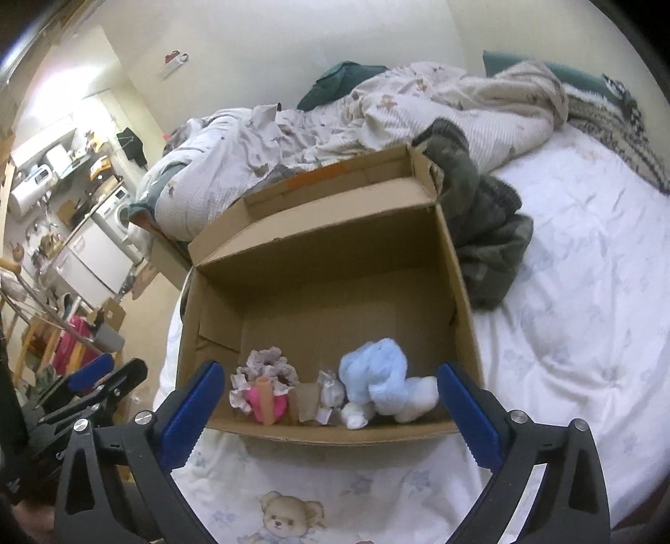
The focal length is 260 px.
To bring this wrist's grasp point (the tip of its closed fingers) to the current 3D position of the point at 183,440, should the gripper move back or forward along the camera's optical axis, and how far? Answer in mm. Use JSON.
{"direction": "back", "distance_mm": 61}

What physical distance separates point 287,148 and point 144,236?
581mm

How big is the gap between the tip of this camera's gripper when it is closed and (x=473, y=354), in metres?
0.099

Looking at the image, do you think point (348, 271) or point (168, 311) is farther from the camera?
point (168, 311)

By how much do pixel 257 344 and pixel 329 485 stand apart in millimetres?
202

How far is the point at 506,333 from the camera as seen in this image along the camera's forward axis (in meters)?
0.237

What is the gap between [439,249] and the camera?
24.2cm

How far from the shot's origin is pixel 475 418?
0.232ft

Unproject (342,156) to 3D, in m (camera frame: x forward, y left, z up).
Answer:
(0.519, -0.021, 0.297)

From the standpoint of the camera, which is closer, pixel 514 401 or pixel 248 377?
pixel 514 401

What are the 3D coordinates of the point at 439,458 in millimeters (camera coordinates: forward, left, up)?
(190, -101, -159)

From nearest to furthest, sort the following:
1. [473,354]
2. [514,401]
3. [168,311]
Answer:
1. [473,354]
2. [514,401]
3. [168,311]

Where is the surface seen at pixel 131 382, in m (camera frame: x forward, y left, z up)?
(0.137, 0.147, -0.068)

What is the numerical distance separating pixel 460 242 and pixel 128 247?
3.078m

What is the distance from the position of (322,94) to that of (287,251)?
1309 mm

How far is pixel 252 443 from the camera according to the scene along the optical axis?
0.259 metres

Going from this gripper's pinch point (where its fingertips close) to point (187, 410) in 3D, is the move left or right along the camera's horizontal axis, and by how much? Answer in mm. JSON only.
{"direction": "left", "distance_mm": 54}

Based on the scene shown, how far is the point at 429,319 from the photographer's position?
26.6 cm

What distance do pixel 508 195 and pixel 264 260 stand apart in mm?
304

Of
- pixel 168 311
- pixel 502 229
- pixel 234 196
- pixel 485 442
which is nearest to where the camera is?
pixel 485 442

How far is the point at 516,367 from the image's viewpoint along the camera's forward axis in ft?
0.681

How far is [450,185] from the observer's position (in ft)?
0.804

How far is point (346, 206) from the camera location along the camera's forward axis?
273 mm

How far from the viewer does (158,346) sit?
123.8 cm

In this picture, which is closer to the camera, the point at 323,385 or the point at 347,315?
the point at 323,385

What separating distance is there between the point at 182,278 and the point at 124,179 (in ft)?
8.303

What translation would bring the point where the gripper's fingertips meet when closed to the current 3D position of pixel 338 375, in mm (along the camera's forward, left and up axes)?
(146, -5, -58)
